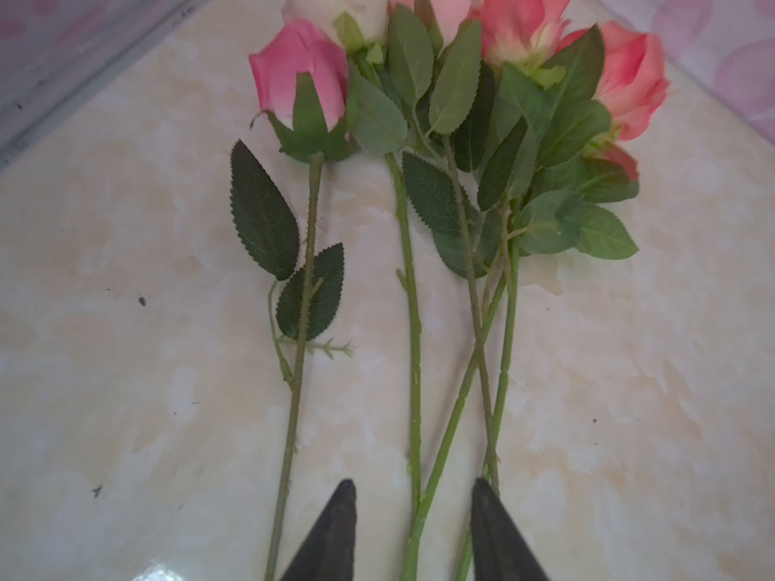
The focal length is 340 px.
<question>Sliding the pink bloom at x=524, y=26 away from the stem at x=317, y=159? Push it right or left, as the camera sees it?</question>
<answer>right</answer>
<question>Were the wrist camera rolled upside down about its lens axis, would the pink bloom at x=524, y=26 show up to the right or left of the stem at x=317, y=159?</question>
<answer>left</answer>
